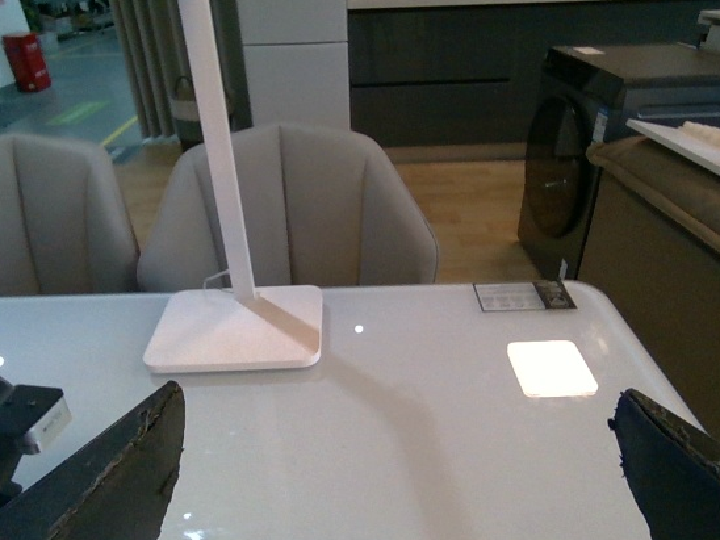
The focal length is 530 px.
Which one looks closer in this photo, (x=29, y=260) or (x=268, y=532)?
(x=268, y=532)

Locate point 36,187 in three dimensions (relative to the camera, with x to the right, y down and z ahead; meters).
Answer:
(-0.597, -0.153, 0.958)

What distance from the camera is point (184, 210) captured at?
875 mm

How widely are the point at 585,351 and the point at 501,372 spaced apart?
0.126 metres

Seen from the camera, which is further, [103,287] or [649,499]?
[103,287]

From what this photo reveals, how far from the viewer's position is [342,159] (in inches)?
36.41

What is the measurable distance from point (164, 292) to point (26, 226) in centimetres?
36.3

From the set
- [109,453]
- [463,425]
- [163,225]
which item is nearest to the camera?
[109,453]

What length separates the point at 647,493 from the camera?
88mm

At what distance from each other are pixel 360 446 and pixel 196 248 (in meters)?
0.486

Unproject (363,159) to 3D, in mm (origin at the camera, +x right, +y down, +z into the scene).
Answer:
(6, -192, 921)

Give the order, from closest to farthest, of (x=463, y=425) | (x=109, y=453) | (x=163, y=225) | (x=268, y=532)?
1. (x=109, y=453)
2. (x=268, y=532)
3. (x=463, y=425)
4. (x=163, y=225)

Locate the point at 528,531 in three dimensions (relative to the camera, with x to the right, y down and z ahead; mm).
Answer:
(152, 236, 462)

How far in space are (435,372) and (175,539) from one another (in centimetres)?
34.4

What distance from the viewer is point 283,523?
1.556 ft

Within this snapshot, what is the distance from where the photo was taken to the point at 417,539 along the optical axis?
0.459 metres

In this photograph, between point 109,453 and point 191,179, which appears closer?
point 109,453

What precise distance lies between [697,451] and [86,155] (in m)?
1.037

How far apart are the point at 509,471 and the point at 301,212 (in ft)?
1.946

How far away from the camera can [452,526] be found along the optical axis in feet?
1.542

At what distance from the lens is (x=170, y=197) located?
87.8 cm

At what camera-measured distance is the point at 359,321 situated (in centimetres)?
75.2

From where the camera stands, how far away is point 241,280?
71.8cm
